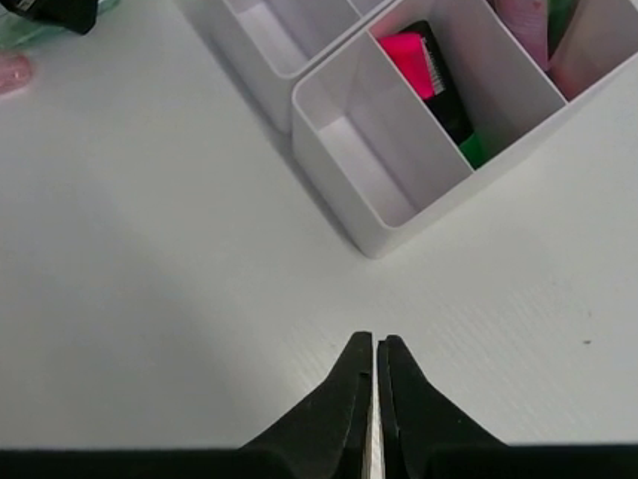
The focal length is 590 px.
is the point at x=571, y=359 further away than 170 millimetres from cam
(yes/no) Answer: Yes.
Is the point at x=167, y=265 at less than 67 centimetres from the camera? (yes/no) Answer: Yes.
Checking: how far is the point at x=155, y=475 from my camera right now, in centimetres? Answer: Close to 3.4 centimetres.
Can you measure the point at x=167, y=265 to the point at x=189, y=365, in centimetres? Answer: 6.0 centimetres or so.
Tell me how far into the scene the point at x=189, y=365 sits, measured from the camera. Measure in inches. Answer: About 13.3 inches from the camera.
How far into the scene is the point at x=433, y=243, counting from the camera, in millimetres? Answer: Looks like 367 millimetres.
